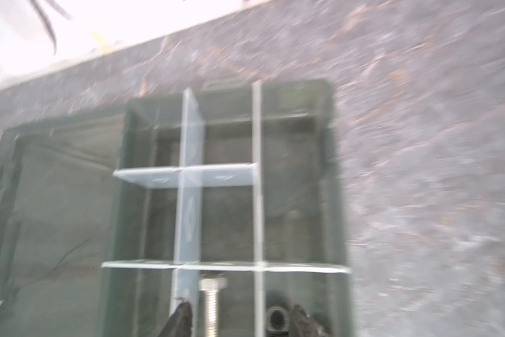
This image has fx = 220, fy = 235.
I need to line up with the silver bolt seen at <212, 309>. How far sideways in mm?
Answer:
left 22
Along the approach direction, how far must the gripper still advance to reach the silver bolt seen at <212, 309> in mm? Just the number.
Answer:
69
